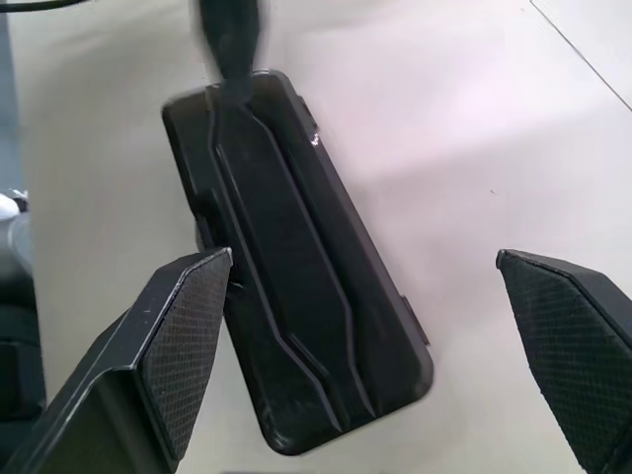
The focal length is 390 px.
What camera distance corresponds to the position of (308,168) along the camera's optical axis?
22.5 cm

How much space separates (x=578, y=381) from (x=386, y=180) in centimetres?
17.6

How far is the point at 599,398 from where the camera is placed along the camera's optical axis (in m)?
0.06

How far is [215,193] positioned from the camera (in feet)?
0.72

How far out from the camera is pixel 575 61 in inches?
11.19

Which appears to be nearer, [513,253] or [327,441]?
[513,253]

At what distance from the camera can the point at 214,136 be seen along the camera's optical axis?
0.23 m

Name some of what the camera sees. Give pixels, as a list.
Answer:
- lid (285,286)

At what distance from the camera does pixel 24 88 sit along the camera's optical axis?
26.9 cm

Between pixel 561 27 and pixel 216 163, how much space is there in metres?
0.29

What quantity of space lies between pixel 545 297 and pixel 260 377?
0.432 feet

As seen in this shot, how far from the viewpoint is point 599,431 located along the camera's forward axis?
64mm

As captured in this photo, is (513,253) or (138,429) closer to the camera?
(138,429)

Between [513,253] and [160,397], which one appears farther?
[513,253]

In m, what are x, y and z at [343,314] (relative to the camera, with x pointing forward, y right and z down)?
(0.191, 0.015, 0.038)

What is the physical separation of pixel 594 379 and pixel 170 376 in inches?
2.81

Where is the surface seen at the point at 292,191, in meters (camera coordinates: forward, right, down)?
(0.219, -0.010, -0.025)

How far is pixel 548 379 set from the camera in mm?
79
